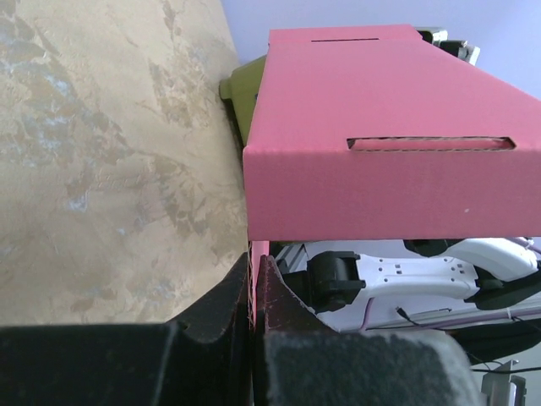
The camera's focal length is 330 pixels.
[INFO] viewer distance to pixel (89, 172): 27.7 cm
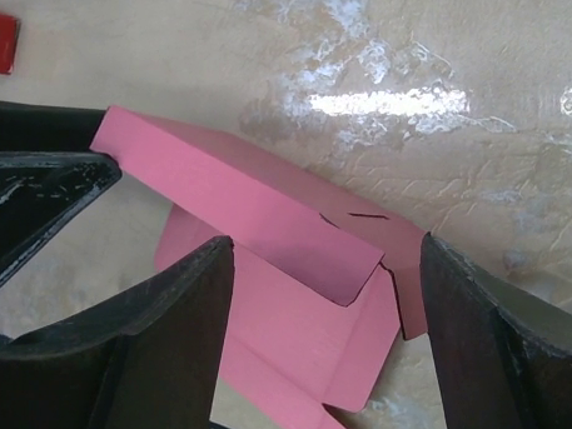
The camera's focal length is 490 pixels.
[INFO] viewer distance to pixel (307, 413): 26.6 cm
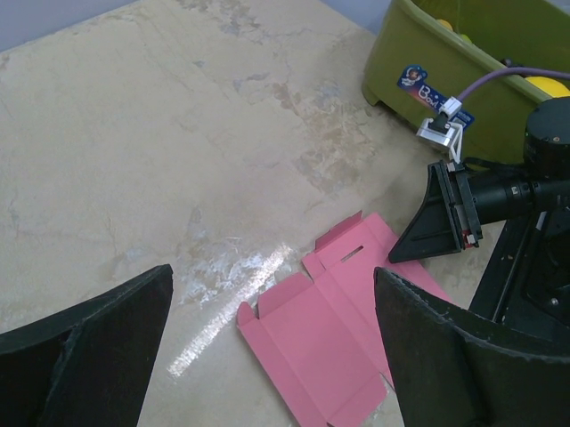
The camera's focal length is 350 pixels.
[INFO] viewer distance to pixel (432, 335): 8.8 cm
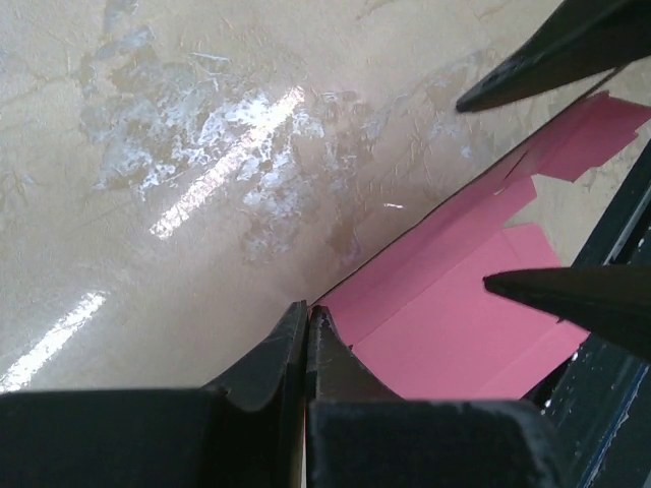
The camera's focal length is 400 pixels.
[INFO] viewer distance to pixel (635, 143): 32.7 cm
